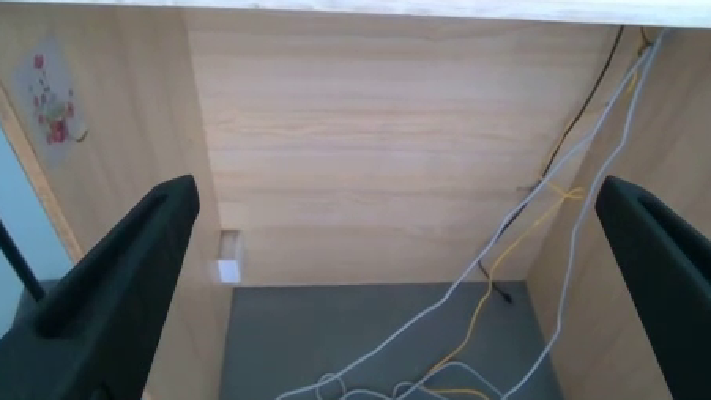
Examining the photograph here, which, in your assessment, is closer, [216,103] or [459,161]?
[216,103]

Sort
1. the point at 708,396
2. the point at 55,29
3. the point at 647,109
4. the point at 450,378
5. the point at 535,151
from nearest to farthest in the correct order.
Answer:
the point at 708,396, the point at 55,29, the point at 647,109, the point at 535,151, the point at 450,378

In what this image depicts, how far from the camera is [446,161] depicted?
1.006 m

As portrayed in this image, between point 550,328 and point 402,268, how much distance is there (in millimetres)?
360

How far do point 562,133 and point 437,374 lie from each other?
1.853 feet

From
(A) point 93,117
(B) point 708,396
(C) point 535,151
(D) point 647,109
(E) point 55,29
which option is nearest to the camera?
(B) point 708,396

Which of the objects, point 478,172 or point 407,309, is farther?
point 407,309

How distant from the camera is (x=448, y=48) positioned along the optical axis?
83.5 centimetres

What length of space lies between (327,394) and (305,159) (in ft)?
1.619

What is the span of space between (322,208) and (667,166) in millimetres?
620

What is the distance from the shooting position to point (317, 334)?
1.158 m

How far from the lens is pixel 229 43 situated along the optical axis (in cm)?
79.4

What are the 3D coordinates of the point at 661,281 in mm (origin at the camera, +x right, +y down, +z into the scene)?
(63, 17, 106)

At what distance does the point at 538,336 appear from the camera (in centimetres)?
119.4

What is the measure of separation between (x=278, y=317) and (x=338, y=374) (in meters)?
0.189

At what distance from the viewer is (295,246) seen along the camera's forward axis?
115.5 cm

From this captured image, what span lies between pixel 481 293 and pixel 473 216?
0.766 ft

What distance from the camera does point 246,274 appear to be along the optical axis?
1.205 meters

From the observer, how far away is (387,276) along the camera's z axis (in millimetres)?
1256

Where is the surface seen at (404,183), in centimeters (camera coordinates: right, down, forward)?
(9.5, -2.9, 104.0)

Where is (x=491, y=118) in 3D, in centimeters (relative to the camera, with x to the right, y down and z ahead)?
(24.3, -14.3, 94.2)

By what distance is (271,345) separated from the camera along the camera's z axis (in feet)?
3.726

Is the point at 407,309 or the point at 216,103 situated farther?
the point at 407,309
